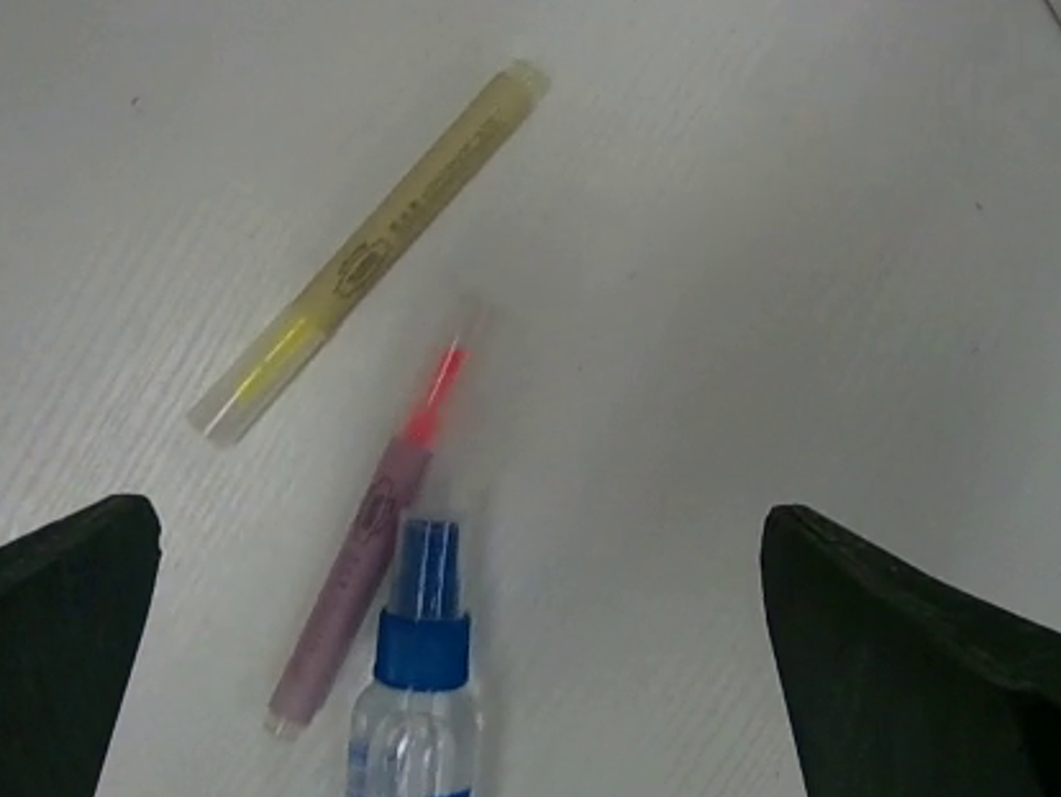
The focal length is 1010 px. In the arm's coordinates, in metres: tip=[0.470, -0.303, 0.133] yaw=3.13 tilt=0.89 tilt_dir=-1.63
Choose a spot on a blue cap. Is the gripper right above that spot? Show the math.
Blue cap: pixel (424, 647)
Spot straight below the gripper: (443, 478)
Gap right in the picture ≈ -0.005 m
Gap up in the picture ≈ -0.037 m
Picture right, in the arm's axes = (cos(yaw), sin(yaw)) = (cos(3.13), sin(3.13)) = (-1.000, 0.012)
Picture up, in the arm's axes = (-sin(yaw), cos(yaw)) = (-0.012, -1.000)
Move = gap right * picture right + gap up * picture up = -0.005 * (-1.000, 0.012) + (-0.037) * (-0.012, -1.000) = (0.005, 0.037) m
Goal = tip + move = (0.470, -0.303) + (0.005, 0.037) = (0.475, -0.266) m
Distance to move = sqrt(0.005^2 + 0.037^2) = 0.037 m
Lined up (within 0.02 m)? 0.037 >= 0.02, so no
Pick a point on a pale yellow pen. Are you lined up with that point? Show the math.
Pale yellow pen: pixel (495, 111)
Spot straight below the gripper: (443, 478)
Gap right in the picture ≈ 0.012 m
Gap up in the picture ≈ 0.090 m
Picture right, in the arm's axes = (cos(yaw), sin(yaw)) = (cos(3.13), sin(3.13)) = (-1.000, 0.012)
Picture up, in the arm's axes = (-sin(yaw), cos(yaw)) = (-0.012, -1.000)
Move = gap right * picture right + gap up * picture up = 0.012 * (-1.000, 0.012) + 0.090 * (-0.012, -1.000) = (-0.013, -0.090) m
Goal = tip + move = (0.470, -0.303) + (-0.013, -0.090) = (0.457, -0.393) m
Distance to move = sqrt((-0.013)^2 + (-0.090)^2) = 0.091 m
Lined up (within 0.02 m)? 0.091 >= 0.02, so no
